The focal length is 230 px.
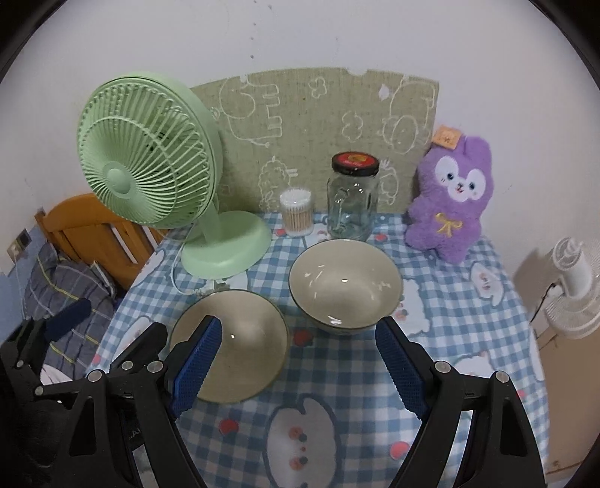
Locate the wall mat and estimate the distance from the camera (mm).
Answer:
(318, 124), 336 mm

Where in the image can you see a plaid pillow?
[68, 285]

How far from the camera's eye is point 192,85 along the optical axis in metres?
0.291

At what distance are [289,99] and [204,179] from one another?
21.4 centimetres

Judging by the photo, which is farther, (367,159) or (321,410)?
(367,159)

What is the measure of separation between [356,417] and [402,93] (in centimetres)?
44.9

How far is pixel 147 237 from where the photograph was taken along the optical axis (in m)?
0.568

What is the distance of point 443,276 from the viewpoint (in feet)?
1.039

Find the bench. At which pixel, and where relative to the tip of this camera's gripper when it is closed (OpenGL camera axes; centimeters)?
[337,393], offset (4.2, -11.1, -9.0)

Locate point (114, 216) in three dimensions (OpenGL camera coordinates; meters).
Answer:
(-0.512, 0.118, -0.488)

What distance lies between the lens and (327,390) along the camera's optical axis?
0.223m

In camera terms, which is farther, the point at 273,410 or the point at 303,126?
the point at 303,126

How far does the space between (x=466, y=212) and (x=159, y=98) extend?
41.1cm

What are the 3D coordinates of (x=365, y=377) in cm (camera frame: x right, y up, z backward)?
(7.5, -13.4, -23.0)

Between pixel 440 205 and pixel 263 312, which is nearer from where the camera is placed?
pixel 263 312

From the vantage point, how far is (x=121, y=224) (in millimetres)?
512

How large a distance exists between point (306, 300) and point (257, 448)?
177 millimetres

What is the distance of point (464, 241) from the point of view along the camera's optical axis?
0.992 ft

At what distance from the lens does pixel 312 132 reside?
13.67 inches

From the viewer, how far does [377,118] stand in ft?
1.021
